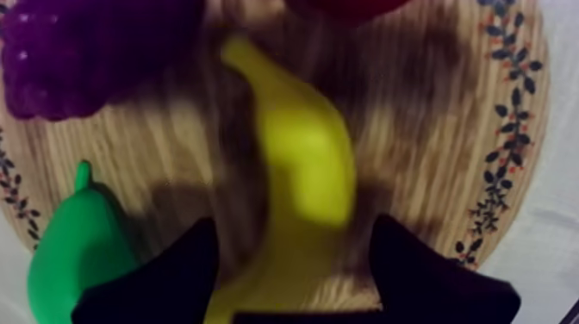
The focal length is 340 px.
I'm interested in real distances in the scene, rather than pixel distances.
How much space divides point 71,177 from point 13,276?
15.1 cm

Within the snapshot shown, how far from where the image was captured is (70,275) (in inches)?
4.61

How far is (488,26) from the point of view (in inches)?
4.95

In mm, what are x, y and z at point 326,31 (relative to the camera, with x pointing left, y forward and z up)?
(-16, 136, 57)

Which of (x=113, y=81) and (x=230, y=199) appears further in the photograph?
(x=230, y=199)

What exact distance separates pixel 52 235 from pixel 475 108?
212mm

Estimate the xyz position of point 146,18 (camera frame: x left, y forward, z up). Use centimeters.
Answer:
(4.4, 8.9, 4.5)

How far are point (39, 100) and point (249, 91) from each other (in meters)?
0.089

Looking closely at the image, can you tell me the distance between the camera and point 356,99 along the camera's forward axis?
147 mm

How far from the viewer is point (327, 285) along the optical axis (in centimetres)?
18.5

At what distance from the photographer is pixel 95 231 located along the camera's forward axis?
13.3 cm

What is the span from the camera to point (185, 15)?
99mm

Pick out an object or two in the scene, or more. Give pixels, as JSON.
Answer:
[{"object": "banana", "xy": [301, 155]}]

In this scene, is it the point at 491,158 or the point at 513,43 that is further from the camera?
the point at 491,158

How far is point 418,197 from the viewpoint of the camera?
0.537ft

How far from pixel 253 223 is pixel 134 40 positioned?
4.28 inches

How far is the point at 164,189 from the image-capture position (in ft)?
0.532

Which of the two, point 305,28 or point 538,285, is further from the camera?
point 538,285
